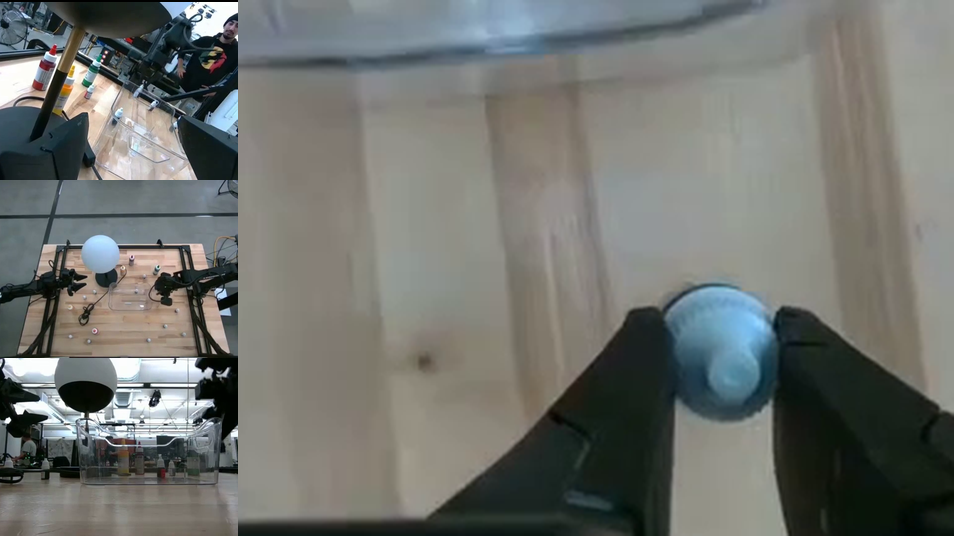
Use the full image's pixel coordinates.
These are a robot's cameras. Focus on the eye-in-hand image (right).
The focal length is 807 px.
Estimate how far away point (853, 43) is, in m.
0.20
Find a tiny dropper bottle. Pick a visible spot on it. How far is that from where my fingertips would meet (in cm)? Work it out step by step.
Where the fingertips would meet: at (736, 360), depth ≈ 10.9 cm
Tiny dropper bottle: at (716, 354), depth ≈ 9.8 cm
Ahead = object depth − fingertip depth = 9.8 − 10.9 = -1.1 cm
Right of the fingertips ≈ -0.4 cm
Down from the fingertips ≈ -0.3 cm
Distance = √(ahead² + right² + down²) = √((-1.1)² + (-0.4)² + (-0.3)²) = 1.2 cm
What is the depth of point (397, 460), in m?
0.20
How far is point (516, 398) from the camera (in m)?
0.20
